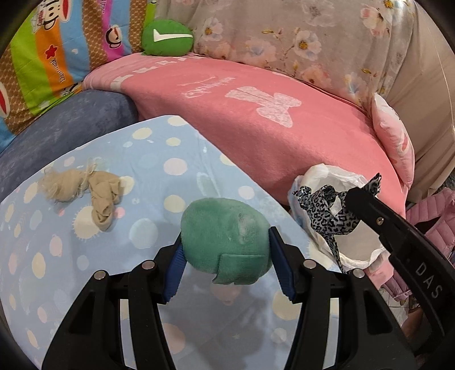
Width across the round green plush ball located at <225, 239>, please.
I'd estimate 0.053 meters.
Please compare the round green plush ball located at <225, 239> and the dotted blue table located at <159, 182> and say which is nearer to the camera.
The round green plush ball is closest.
